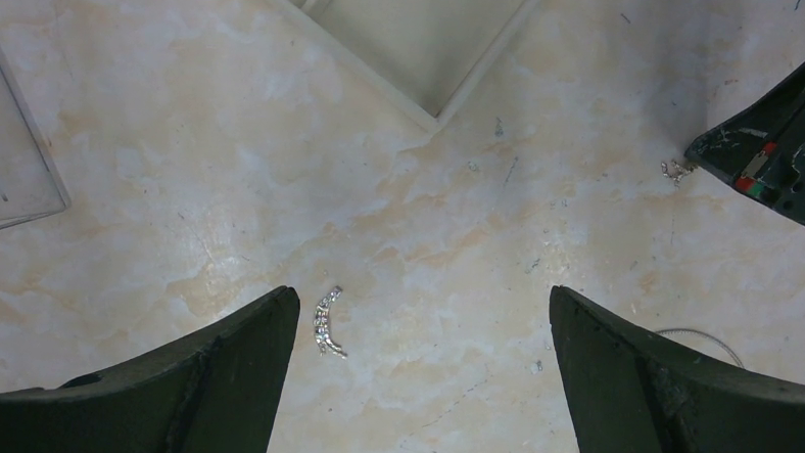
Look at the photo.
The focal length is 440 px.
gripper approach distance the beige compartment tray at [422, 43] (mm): 147
